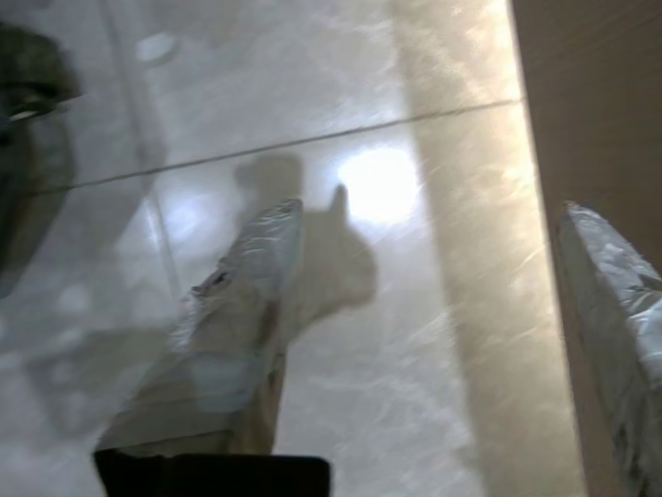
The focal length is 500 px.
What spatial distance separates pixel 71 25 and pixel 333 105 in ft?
1.02

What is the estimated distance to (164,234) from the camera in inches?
25.33

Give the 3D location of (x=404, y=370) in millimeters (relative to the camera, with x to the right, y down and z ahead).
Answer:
(99, 163, 663)

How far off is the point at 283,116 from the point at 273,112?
0.01 m

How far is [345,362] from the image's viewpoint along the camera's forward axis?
2.172 feet

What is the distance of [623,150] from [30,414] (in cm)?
72.9

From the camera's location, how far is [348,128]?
62.2cm

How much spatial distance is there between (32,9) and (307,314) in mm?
472

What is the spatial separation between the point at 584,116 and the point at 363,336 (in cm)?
41.2

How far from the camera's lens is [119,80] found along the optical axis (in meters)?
0.62

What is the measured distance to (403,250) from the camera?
0.64 metres

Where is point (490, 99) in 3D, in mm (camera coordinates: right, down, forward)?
(201, -187, 613)

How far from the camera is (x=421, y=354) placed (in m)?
0.66

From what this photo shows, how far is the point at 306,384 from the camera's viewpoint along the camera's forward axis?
66.7 cm

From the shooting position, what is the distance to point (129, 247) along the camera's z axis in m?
0.65

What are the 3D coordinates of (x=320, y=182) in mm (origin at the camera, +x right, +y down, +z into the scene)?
(-11, -82, 632)

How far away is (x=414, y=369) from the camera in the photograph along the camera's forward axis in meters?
0.66

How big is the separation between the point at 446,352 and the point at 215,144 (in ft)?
1.30
